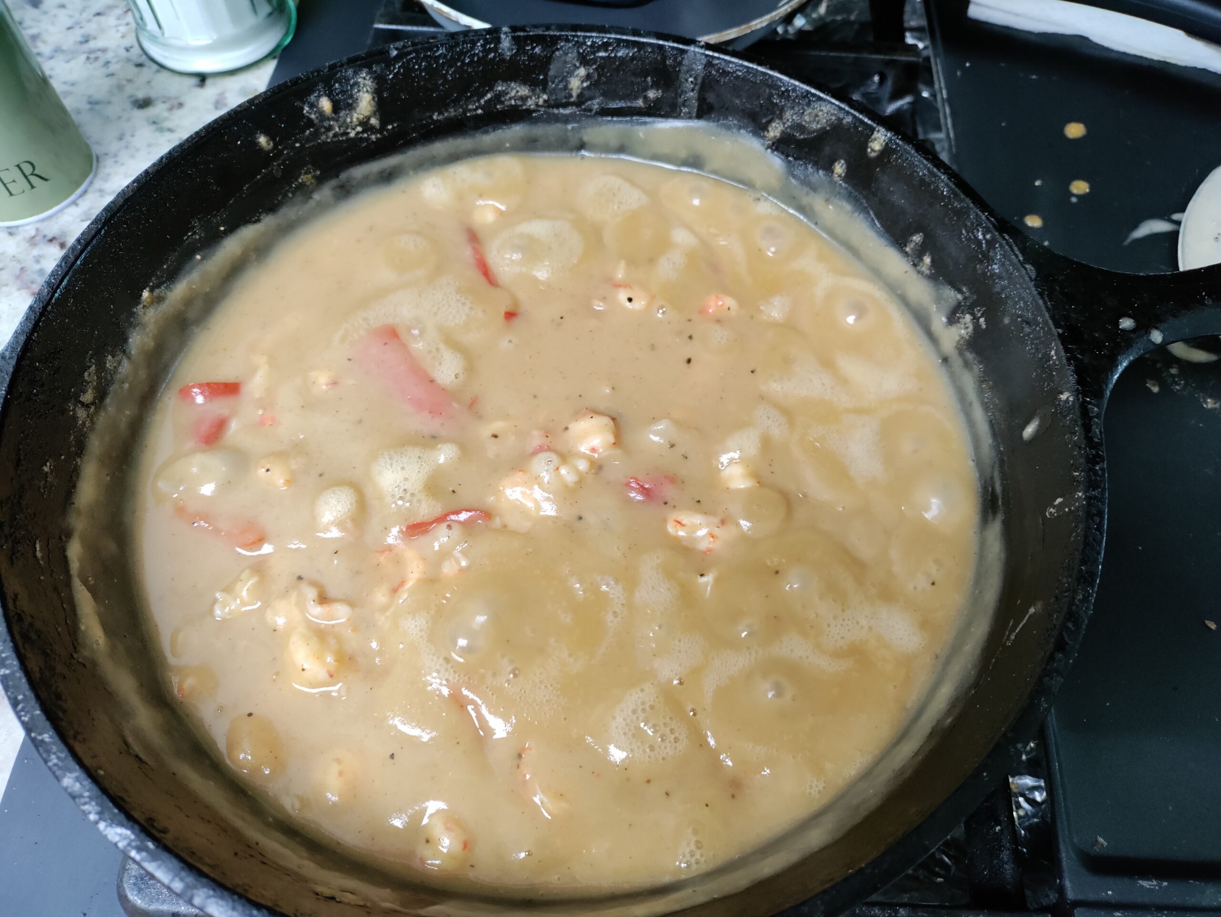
What's the range from the camera to the diced red pepper at (406,376)?
(A) 35cm (B) 69cm
-> (A)
Is the breadth of the diced red pepper at (406,376) smaller than 3cm?
(A) Yes (B) No
-> (A)
